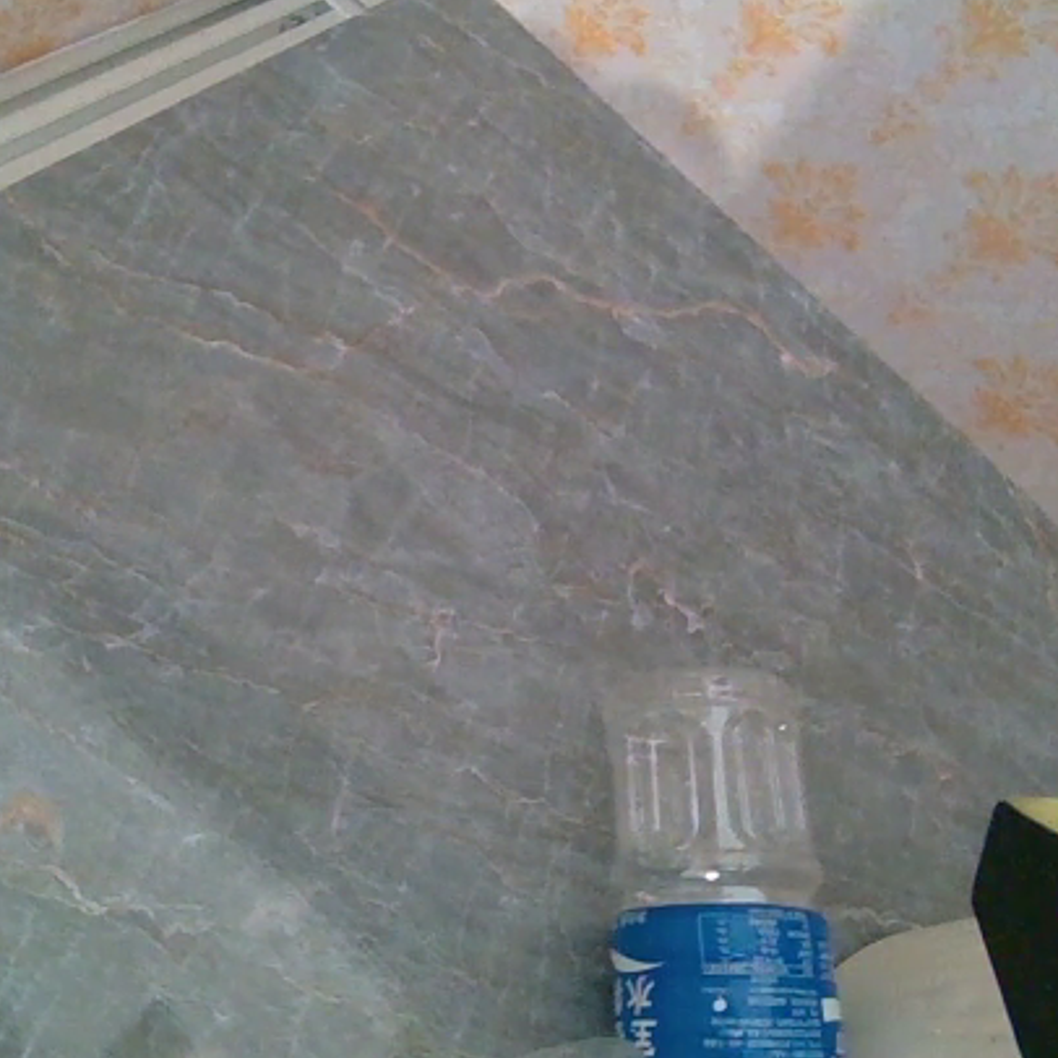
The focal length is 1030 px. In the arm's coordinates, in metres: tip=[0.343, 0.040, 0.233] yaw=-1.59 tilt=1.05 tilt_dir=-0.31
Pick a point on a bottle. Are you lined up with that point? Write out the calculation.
Bottle: at (728, 1007)
Going straight down, the gripper lands at: (109, 993)
Offset right in the image ≈ 0.152 m
Offset up in the image ≈ -0.004 m
Image right, in the arm's axes = (cos(yaw), sin(yaw)) = (cos(-1.59), sin(-1.59)) = (-0.019, -1.000)
Image up, in the arm's axes = (-sin(yaw), cos(yaw)) = (1.000, -0.019)
Move = offset right * image right + offset up * image up = 0.152 * (-0.019, -1.000) + (-0.004) * (1.000, -0.019) = (-0.007, -0.152) m
Target = tip + move = (0.343, 0.040) + (-0.007, -0.152) = (0.336, -0.112) m
Length of the move = sqrt((-0.007)^2 + (-0.152)^2) = 0.152 m
Lined up (within 0.02 m)? 0.152 >= 0.02, so no
